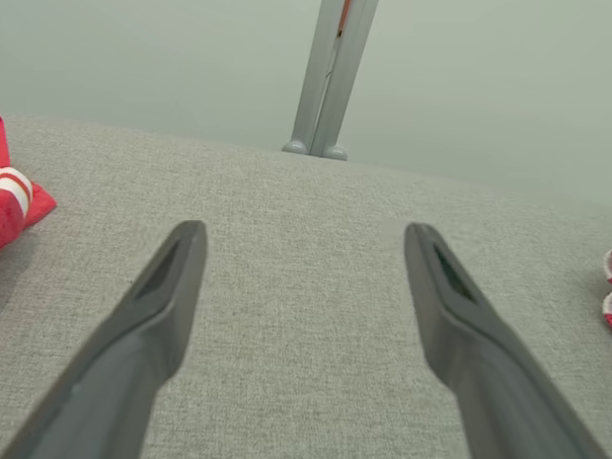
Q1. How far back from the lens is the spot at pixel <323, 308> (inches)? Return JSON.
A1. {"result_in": 10.3}

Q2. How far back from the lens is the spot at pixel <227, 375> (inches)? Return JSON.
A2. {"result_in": 8.4}

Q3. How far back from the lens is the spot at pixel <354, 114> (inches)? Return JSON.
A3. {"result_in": 29.5}

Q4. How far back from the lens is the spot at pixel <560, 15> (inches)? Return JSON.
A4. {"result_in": 27.3}

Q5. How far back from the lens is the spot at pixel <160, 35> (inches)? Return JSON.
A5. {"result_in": 25.2}

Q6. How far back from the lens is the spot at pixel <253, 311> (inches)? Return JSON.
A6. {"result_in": 9.8}

